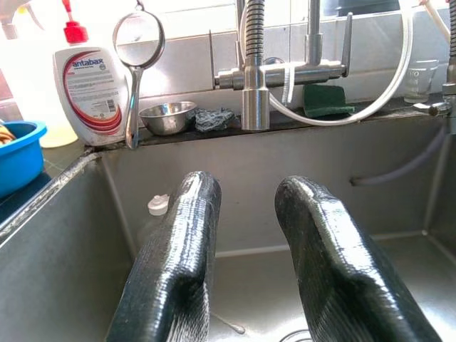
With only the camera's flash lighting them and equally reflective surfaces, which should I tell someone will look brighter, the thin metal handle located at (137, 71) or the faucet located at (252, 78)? the faucet
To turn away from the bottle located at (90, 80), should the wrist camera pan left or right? right
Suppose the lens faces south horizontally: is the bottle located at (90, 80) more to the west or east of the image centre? east
